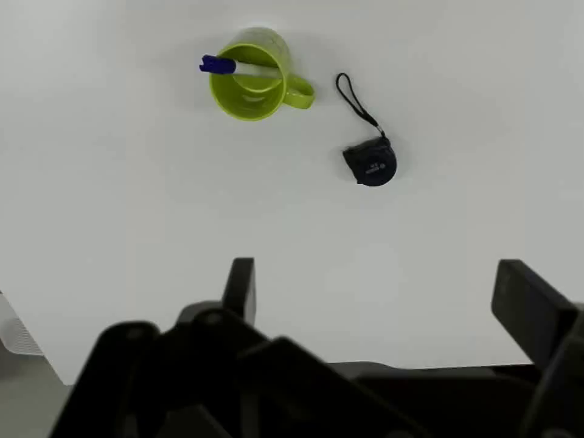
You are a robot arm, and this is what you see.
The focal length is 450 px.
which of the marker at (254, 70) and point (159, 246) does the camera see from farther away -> My answer is point (159, 246).
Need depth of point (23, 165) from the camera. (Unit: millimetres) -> 681 millimetres, roughly.
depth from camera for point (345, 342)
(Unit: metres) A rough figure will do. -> Close to 0.85 metres.
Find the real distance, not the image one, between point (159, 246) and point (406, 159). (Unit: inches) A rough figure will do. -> Approximately 17 inches.
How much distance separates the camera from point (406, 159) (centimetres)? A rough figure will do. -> Maybe 63 centimetres.
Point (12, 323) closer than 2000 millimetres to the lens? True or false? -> True
